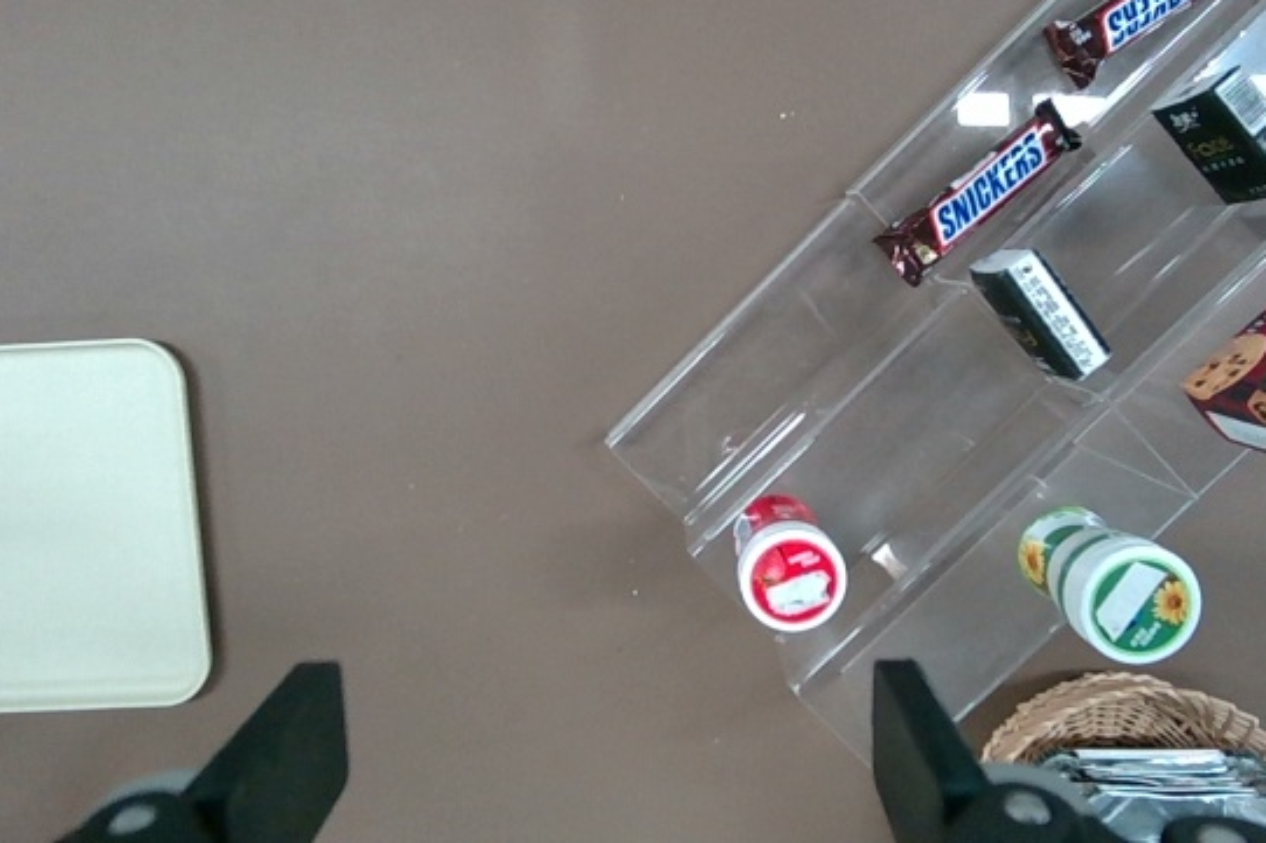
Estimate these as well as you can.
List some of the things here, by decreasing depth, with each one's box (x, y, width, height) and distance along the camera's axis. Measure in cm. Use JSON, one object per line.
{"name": "brown chocolate bar", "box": [874, 100, 207, 185], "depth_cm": 54.0}
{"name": "small black box", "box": [969, 250, 141, 131], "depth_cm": 46.0}
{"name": "white red-label bottle", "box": [733, 495, 115, 138], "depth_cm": 43.0}

